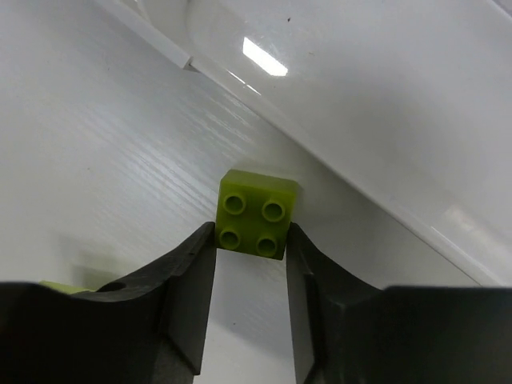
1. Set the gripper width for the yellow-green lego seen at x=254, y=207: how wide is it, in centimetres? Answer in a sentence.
Measured across, the yellow-green lego seen at x=254, y=207 comes to 3 centimetres.
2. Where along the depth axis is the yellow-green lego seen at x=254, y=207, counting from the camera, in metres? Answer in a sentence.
The distance from the camera to the yellow-green lego seen at x=254, y=207 is 0.13 metres.
